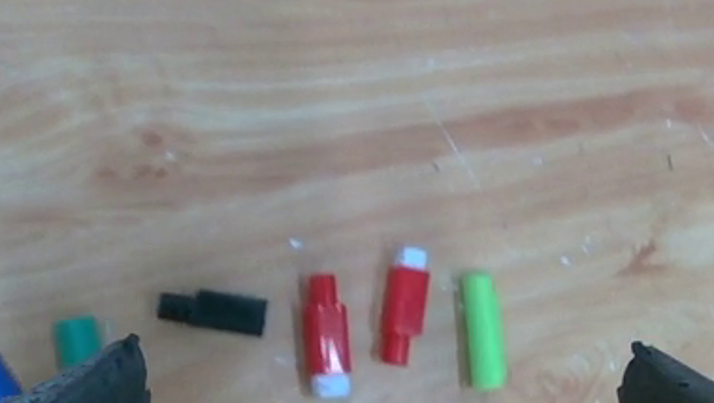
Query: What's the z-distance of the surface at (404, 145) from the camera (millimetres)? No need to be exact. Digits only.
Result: 302
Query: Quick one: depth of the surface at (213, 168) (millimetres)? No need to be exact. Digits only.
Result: 278
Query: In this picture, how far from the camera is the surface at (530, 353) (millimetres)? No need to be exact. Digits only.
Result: 301
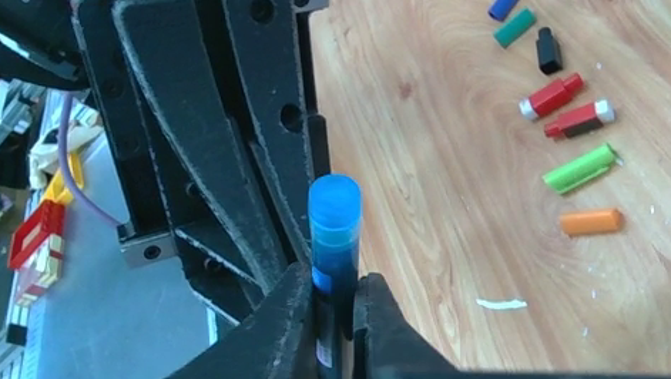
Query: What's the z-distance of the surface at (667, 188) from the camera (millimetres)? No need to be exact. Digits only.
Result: 315
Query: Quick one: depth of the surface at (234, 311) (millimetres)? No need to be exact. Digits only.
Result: 201
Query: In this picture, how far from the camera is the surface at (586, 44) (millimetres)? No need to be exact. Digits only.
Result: 391
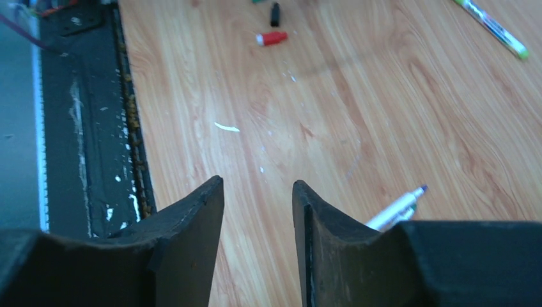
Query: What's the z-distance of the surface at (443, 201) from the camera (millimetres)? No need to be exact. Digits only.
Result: 297
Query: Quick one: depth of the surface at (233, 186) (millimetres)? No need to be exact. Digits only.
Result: 329
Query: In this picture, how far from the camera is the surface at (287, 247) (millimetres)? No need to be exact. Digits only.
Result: 304
